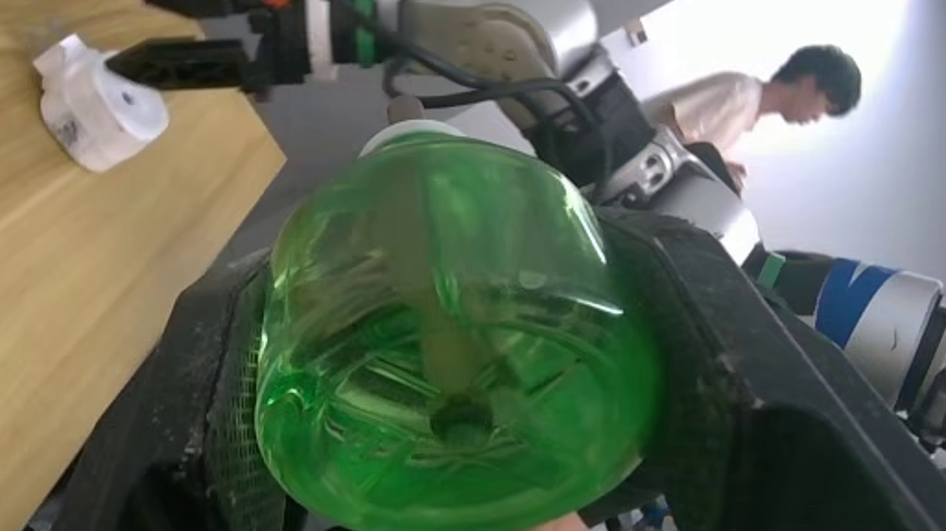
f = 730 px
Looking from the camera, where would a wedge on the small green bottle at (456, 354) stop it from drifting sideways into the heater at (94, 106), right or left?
Left.
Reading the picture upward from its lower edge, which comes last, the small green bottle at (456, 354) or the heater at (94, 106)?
The heater.
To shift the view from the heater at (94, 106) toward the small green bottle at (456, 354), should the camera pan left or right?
Right.
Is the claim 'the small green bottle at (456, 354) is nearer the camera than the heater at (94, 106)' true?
Yes.
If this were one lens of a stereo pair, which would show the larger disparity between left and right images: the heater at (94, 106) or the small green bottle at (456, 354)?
The small green bottle.
